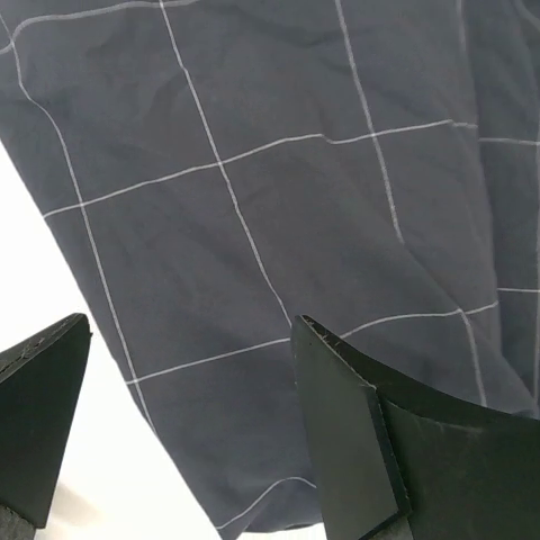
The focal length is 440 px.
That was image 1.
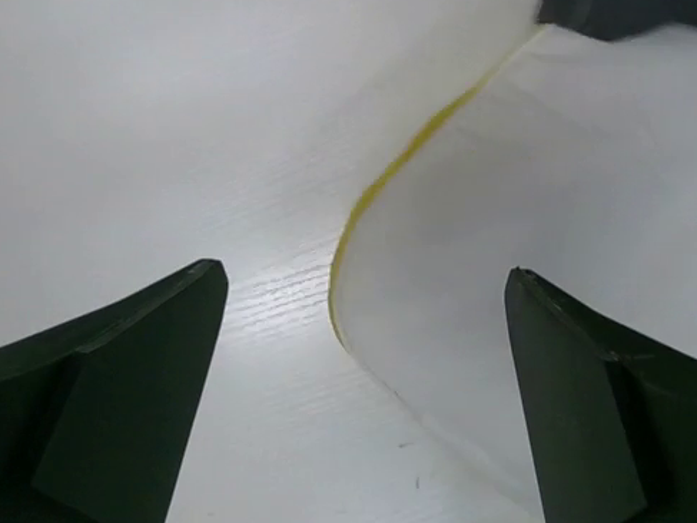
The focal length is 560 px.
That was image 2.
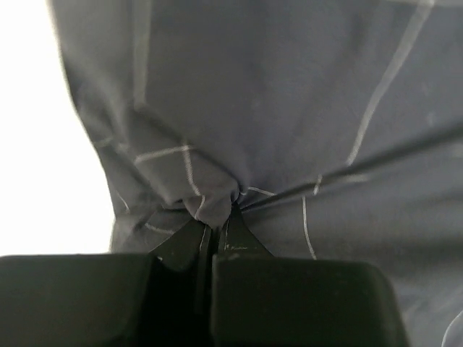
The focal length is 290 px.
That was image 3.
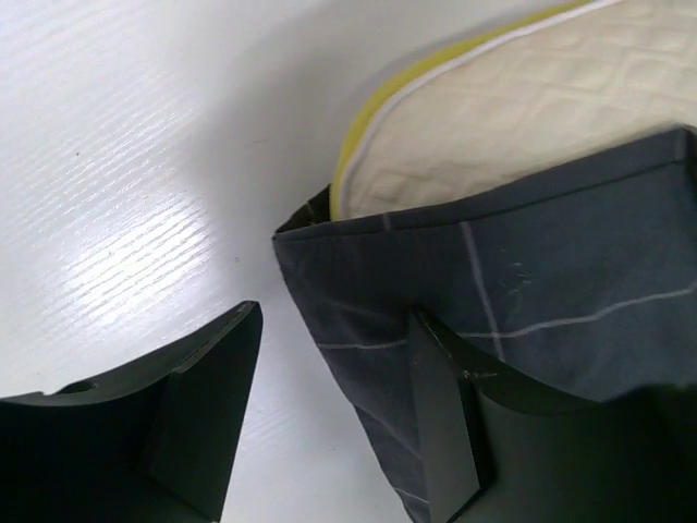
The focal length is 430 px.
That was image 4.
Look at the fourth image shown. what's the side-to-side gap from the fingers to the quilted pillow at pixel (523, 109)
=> Roughly 6.1 centimeters to the right for the quilted pillow at pixel (523, 109).
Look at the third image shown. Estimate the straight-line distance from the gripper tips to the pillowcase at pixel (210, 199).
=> 3.0 centimeters in a straight line.
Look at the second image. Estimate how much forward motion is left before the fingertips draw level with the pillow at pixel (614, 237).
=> Close to 12.2 centimeters.
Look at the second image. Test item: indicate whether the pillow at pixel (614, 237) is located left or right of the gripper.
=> It's right for the pillow at pixel (614, 237).
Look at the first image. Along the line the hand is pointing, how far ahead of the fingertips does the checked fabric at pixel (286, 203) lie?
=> About 9.8 centimeters.
